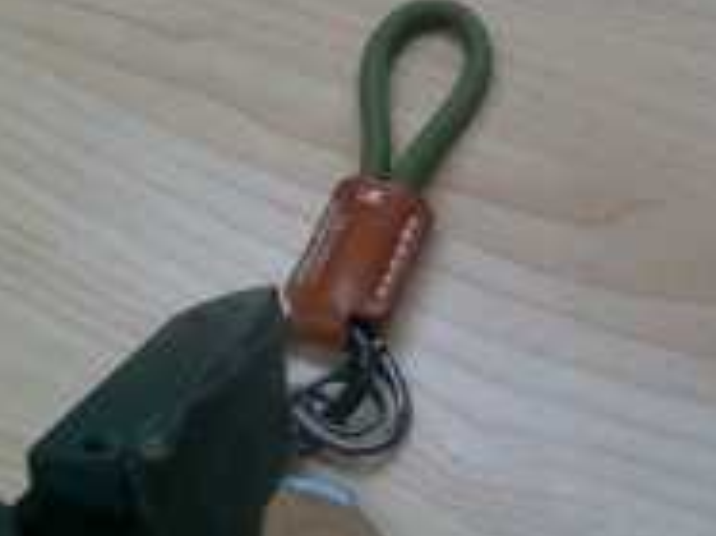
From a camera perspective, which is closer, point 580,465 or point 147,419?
point 147,419

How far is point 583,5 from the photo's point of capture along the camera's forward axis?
22.2 cm

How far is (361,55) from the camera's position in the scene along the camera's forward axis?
228 millimetres

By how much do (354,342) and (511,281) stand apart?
1.48 inches

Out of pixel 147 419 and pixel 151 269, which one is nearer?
pixel 147 419

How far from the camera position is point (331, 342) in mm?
176

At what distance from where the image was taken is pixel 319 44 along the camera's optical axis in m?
0.233

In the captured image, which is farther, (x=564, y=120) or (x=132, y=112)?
(x=132, y=112)

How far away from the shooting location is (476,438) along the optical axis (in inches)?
6.55

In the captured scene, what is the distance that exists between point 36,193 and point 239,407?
15.8cm

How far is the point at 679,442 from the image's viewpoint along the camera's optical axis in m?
0.156

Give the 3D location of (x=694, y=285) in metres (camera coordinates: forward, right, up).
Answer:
(0.173, 0.074, -0.004)

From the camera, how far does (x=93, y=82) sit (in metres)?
0.242

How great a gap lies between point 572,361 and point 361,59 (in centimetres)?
9.8

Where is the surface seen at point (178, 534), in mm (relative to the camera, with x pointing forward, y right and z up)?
(73, -14, -22)

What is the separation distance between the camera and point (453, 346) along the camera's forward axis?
178 mm

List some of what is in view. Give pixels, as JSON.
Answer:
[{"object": "loose metal ring", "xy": [354, 392]}]
